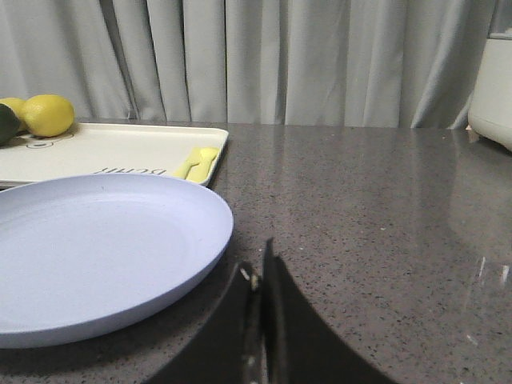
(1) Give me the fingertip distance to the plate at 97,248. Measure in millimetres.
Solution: 241 mm
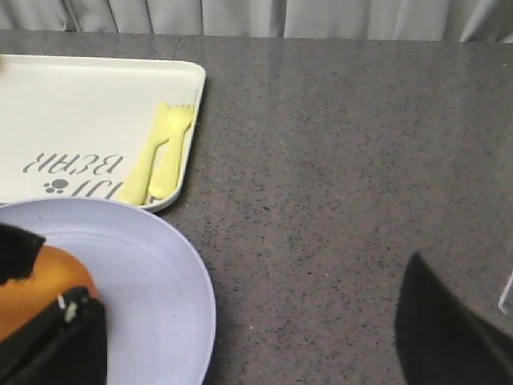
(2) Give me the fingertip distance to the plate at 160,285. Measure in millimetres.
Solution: 225 mm
